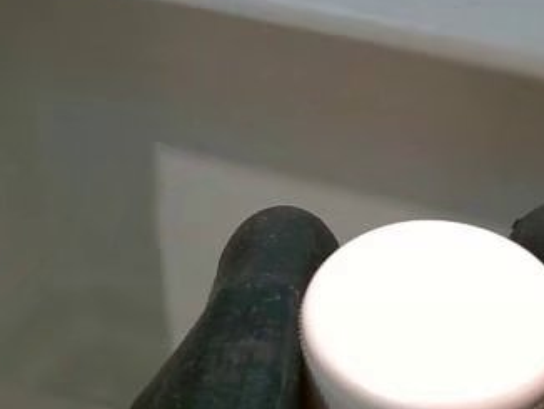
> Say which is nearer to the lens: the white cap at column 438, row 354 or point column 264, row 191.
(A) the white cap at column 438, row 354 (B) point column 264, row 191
A
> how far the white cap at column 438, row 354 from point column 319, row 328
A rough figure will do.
12mm.
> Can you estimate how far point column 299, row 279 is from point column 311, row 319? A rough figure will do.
8mm.
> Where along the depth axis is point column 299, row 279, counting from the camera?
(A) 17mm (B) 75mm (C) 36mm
B
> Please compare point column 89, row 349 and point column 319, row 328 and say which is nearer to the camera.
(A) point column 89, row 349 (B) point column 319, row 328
B
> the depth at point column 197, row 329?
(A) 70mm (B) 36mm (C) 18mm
A
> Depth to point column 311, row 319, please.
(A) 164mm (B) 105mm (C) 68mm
C
